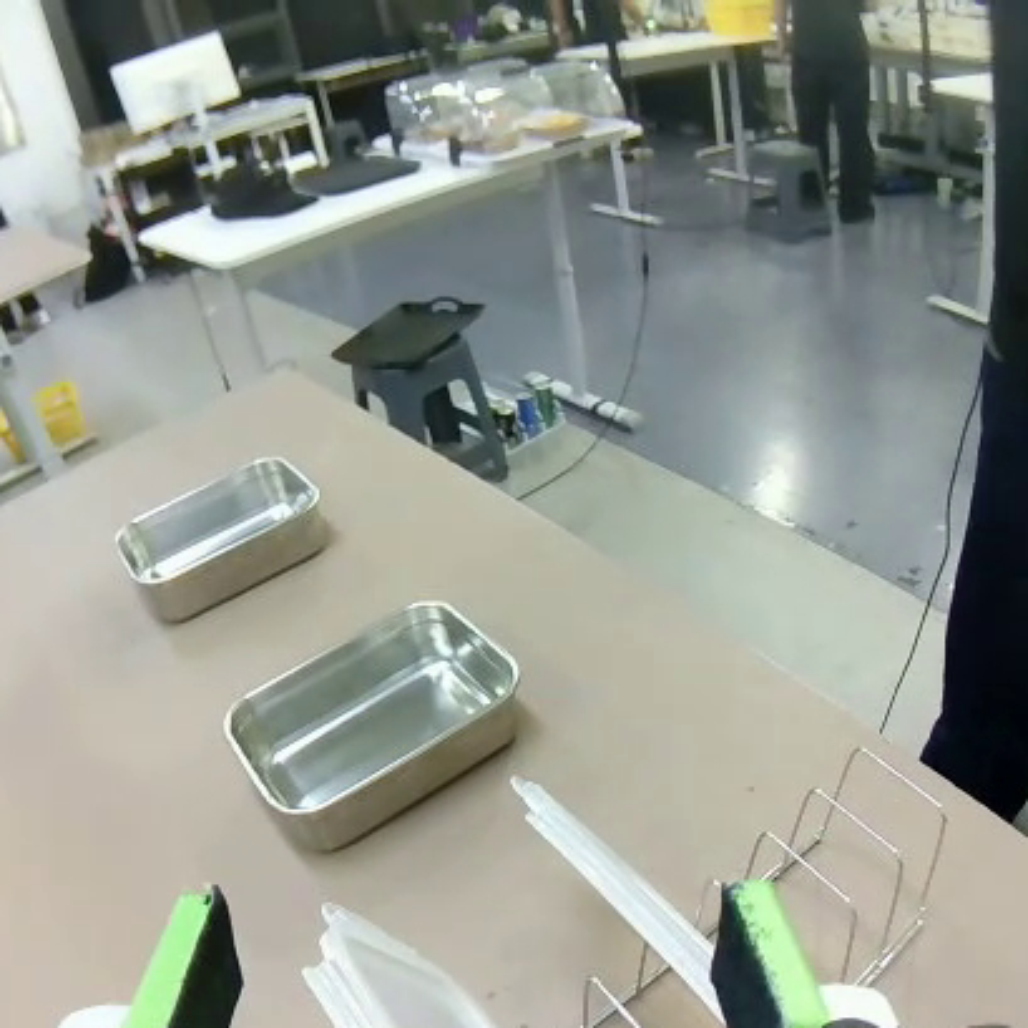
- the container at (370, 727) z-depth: 0.656m.
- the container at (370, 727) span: 0.190m.
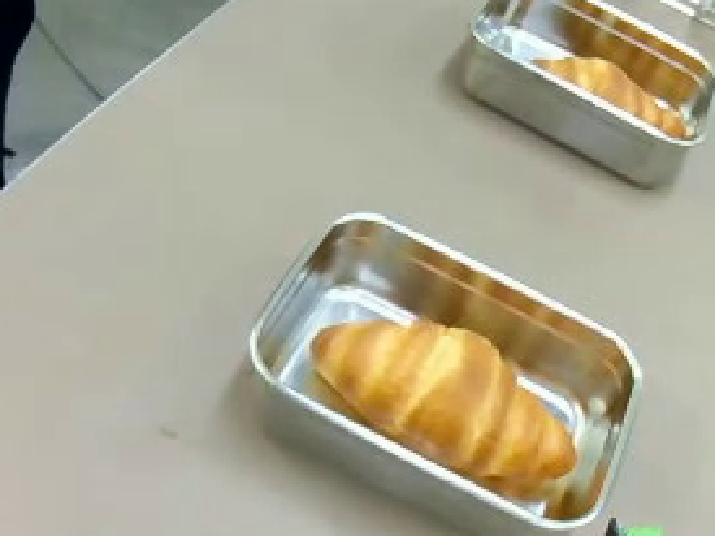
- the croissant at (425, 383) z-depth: 0.457m.
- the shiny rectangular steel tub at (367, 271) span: 0.188m.
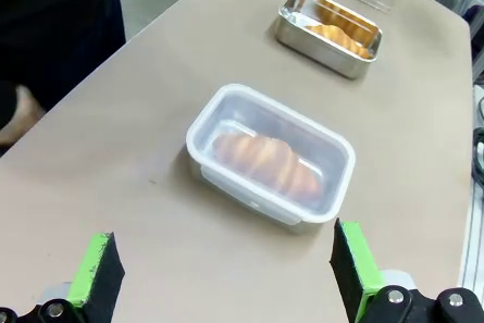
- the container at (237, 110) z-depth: 0.504m.
